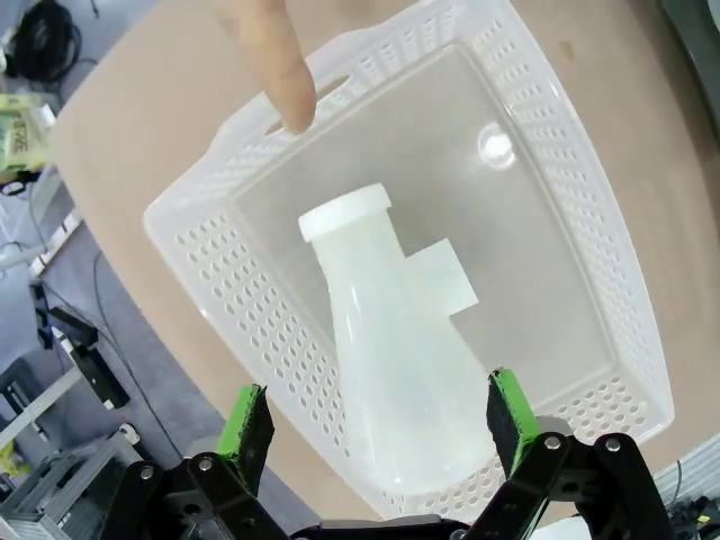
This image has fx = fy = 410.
Along the camera's viewing axis, the spot at column 459, row 275 is 0.263 m out.
A straight line from the spot at column 488, row 113 to the spot at column 133, row 379 would be 1.736 m long.
The distance between the lens and the spot at column 380, row 384 is 0.207 m.
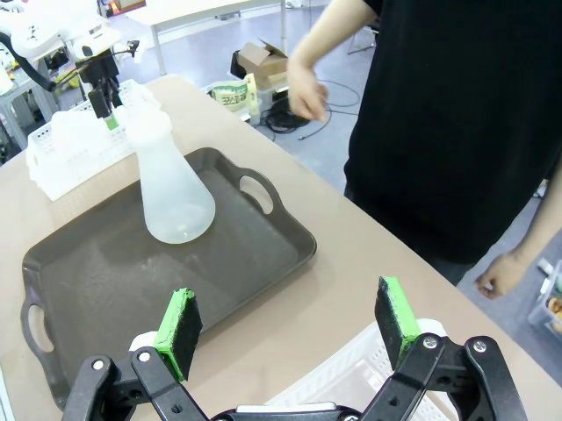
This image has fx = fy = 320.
Along the camera's viewing axis, the spot at column 412, row 339 is 0.094 m out.
A straight line from the spot at column 367, row 203 to the spot at column 168, row 102 would be 0.517 m long.
The distance between the lens and the spot at column 245, row 274 is 0.398 m.
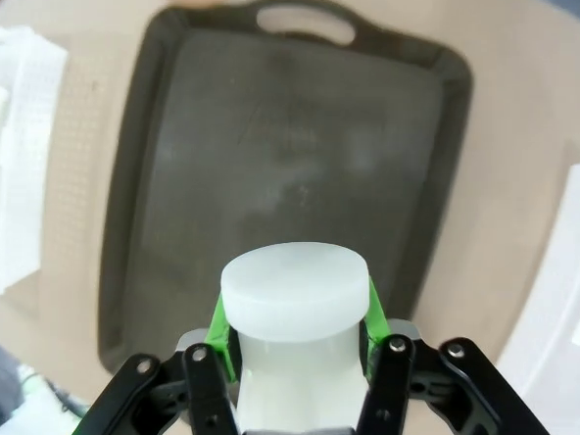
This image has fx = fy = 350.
Along the camera's viewing axis, the spot at column 85, row 141 is 0.326 m out.
A straight line from the spot at column 203, row 354 to the spot at column 56, row 284 would be 0.364 m long.
The distance between the lens and the spot at column 145, row 306 is 0.337 m.
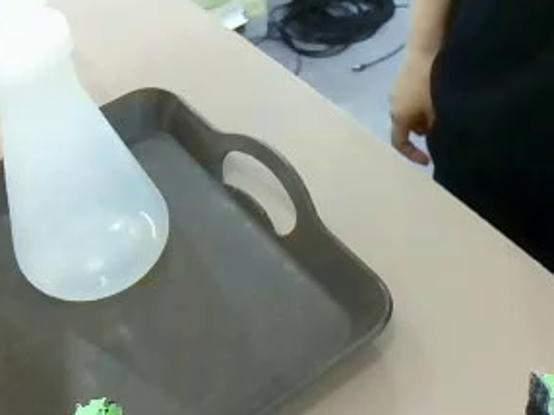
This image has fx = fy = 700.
Along the camera's viewing axis, the spot at column 8, row 68 is 0.320 m out.
A straight line from the spot at column 386, row 109 to the spot at column 62, row 173 would be 1.587 m long.
The distance between the lens and the spot at column 386, row 109 is 1.887 m.
